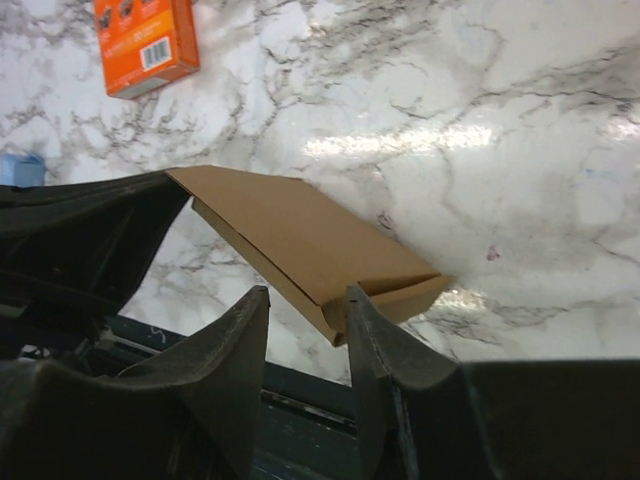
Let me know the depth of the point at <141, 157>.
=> Approximately 38.8cm.
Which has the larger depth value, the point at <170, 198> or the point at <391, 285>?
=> The more distant is the point at <170, 198>.
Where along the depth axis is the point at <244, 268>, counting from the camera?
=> 33.4cm from the camera.
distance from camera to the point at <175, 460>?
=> About 6.1cm.
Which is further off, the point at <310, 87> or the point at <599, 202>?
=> The point at <310, 87> is the farther one.
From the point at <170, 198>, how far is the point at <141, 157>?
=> Around 19.9cm.
